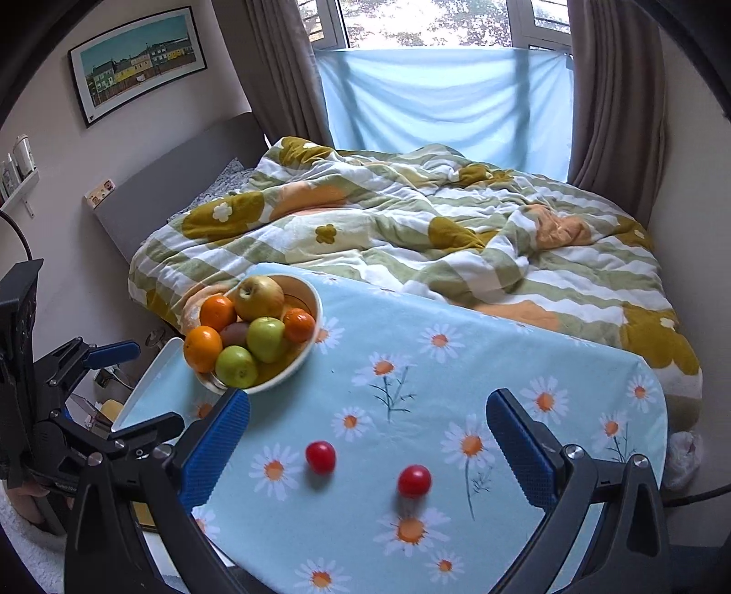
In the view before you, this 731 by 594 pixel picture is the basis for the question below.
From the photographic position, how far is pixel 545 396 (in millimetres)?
254

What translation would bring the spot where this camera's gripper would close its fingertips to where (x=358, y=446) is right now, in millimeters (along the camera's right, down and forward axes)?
(-9, 99, 134)

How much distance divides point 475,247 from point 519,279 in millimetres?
132

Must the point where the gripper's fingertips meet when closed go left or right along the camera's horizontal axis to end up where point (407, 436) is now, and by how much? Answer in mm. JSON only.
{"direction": "right", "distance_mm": 41}

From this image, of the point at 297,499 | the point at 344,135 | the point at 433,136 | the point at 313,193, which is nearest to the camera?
the point at 297,499

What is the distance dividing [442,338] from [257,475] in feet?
0.88

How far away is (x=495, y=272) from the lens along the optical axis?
548mm

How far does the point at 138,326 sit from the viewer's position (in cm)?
106.4

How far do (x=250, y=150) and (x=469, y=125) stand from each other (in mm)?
1209

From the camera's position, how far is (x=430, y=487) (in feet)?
0.69

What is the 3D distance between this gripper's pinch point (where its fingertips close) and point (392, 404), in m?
0.17

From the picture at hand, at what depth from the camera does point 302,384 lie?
32.2 cm

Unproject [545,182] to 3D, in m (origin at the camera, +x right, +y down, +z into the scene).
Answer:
(0.727, -0.530, 0.879)

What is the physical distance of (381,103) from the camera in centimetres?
118.7

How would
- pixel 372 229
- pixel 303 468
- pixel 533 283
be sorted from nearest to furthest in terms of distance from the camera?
pixel 303 468 → pixel 533 283 → pixel 372 229

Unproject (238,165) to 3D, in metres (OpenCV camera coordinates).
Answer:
(-0.697, -0.801, 1.265)

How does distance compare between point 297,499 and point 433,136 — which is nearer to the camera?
point 297,499

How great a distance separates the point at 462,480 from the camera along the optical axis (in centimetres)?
22.1

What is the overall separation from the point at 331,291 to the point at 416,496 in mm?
300

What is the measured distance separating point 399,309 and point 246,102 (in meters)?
1.73

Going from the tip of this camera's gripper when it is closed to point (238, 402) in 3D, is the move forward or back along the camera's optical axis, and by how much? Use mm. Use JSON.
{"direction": "back", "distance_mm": 29}

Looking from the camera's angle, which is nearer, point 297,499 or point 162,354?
point 297,499

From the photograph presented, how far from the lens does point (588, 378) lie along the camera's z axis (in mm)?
251

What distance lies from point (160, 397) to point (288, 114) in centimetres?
146.9

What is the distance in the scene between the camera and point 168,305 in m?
0.83

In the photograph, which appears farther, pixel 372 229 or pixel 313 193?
pixel 313 193

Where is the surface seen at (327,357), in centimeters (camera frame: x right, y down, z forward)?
(-4.8, 5.5, 34.2)
